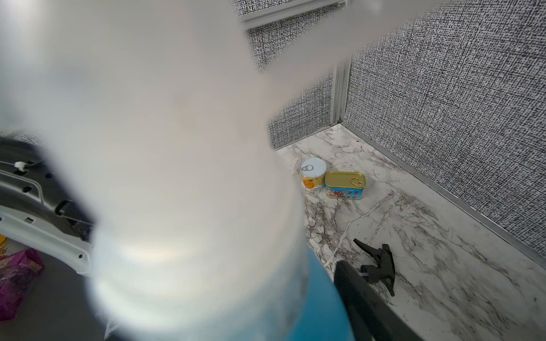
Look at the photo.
For the round can at pixel <313, 166>, the width is 6.3 centimeters.
The camera sees the round can at pixel <313, 166> at a depth of 55.9 centimeters.
